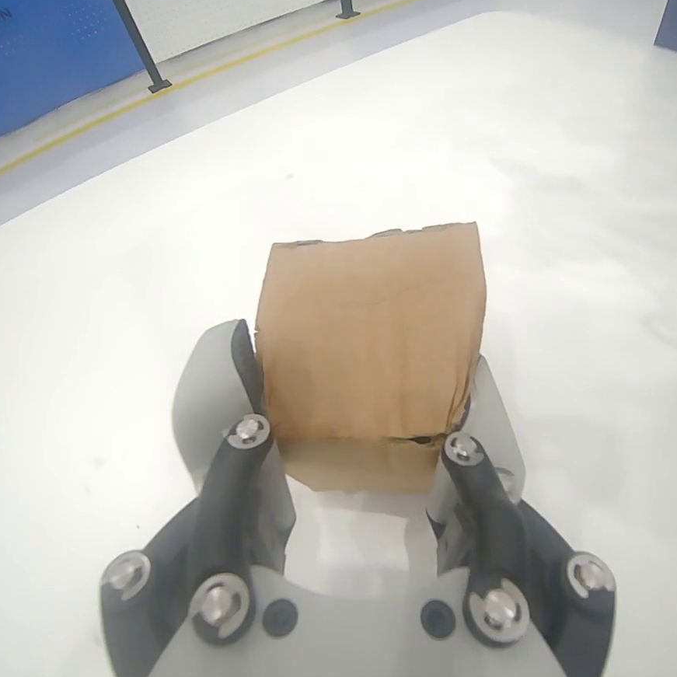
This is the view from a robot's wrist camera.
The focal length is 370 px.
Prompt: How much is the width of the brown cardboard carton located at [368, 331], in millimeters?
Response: 68 mm

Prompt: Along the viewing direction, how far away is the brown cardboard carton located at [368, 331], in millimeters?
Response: 122 mm

